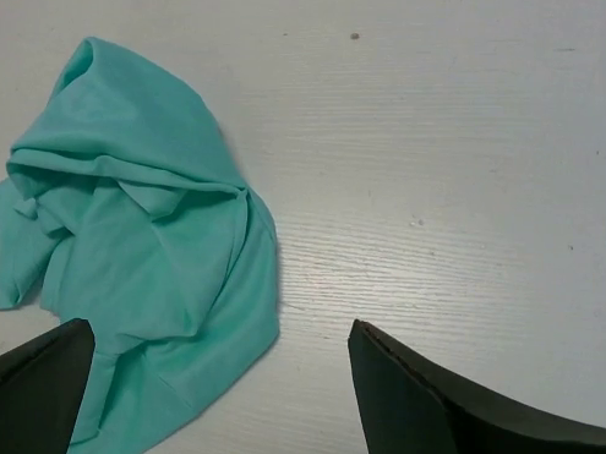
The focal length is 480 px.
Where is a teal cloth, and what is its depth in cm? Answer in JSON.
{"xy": [130, 217], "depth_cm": 35.0}
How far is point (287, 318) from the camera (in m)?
0.336
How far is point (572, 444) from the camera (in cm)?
5.6
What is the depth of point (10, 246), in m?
0.399
